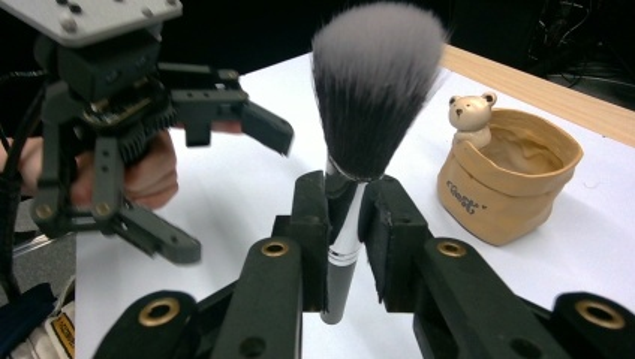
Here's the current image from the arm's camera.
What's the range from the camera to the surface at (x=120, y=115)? 17.7 cm.
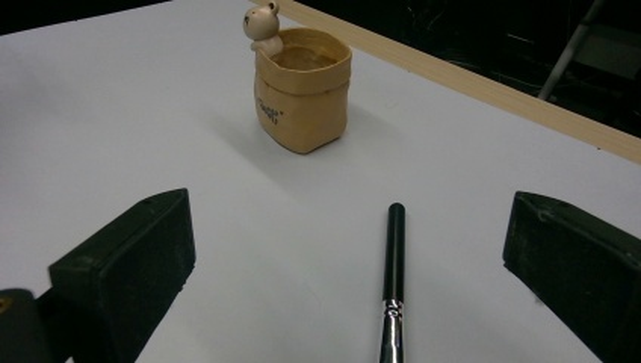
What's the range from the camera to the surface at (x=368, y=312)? 18.8 cm.
